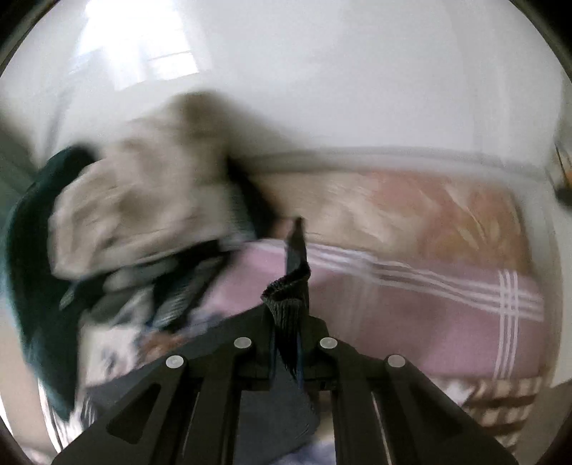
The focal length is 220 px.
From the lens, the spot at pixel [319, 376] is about 0.06 metres away.
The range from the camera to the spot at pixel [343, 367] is 0.06 metres.
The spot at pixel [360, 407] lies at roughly 0.04 metres from the camera.
